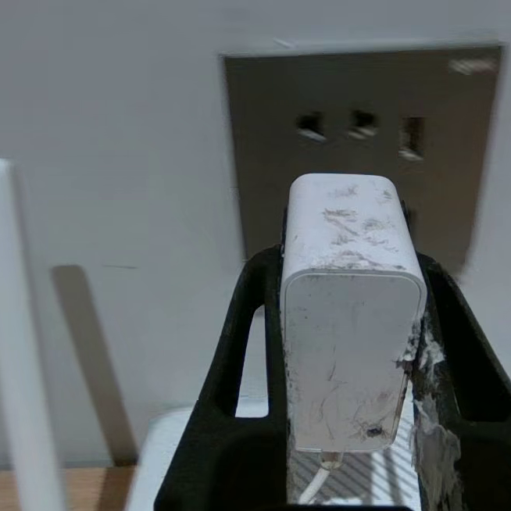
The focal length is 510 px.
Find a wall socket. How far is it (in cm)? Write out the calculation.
Location: (376, 112)
Endpoints: (235, 168), (484, 158)
Size in pixels = √((484 - 235)² + (168 - 158)²) = 249 px
True size ≈ 8.8 cm
Depth = focal length × true size / size in pixels = 510 × 8.8 / 249 = 18.0 cm
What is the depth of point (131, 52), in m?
0.167
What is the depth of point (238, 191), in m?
0.182
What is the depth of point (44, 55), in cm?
16.7
